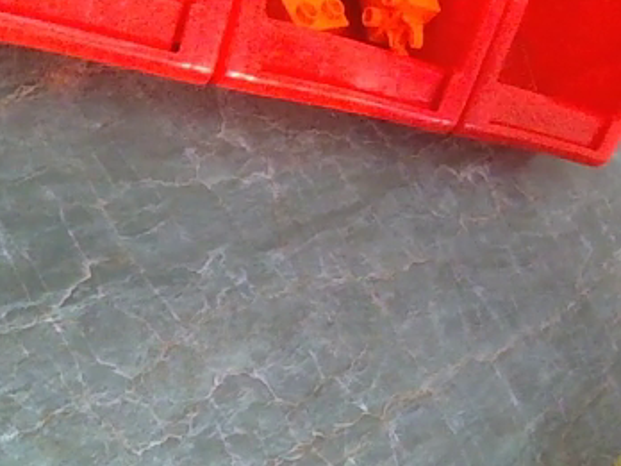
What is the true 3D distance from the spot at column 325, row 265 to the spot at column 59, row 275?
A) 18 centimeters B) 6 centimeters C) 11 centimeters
C
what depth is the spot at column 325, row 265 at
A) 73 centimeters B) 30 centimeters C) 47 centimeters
B
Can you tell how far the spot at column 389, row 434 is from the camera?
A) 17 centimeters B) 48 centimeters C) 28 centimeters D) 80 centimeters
C
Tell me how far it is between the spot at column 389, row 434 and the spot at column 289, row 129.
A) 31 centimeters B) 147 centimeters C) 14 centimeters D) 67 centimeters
C
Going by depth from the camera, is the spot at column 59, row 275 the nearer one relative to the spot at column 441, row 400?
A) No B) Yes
B
